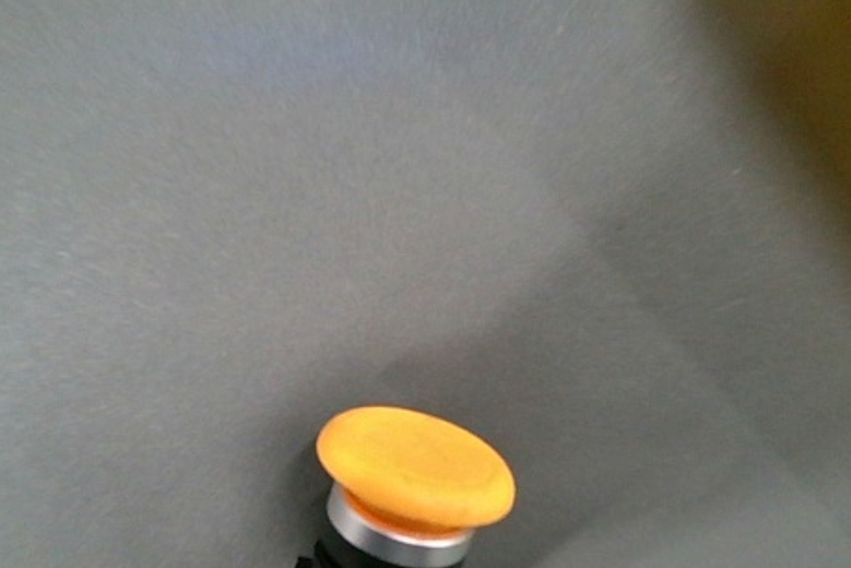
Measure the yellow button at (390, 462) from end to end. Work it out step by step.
Real size ≈ 3.8 cm
Opposite edges: (319, 439), (511, 503)
Size in the image = √((511 − 319)² + (503 − 439)²) = 202 px
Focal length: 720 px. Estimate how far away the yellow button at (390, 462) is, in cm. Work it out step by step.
Distance from the camera = focal length × real size / size in the image = 720 × 3.8 / 202 = 13.5 cm
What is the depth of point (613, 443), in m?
0.176
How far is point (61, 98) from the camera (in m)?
0.144
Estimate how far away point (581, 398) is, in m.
0.172
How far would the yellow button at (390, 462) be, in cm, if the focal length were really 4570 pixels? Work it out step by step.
Distance from the camera = focal length × real size / size in the image = 4570 × 3.8 / 202 = 86.0 cm
